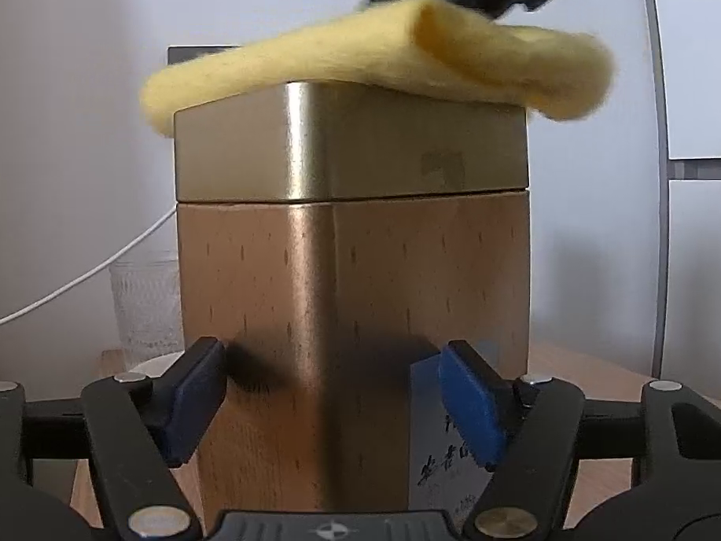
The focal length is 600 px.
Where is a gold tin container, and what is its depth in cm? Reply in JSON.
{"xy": [355, 226], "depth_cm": 12.6}
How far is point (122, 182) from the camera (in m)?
0.609
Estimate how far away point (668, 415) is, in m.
0.081
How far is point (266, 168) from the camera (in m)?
0.127
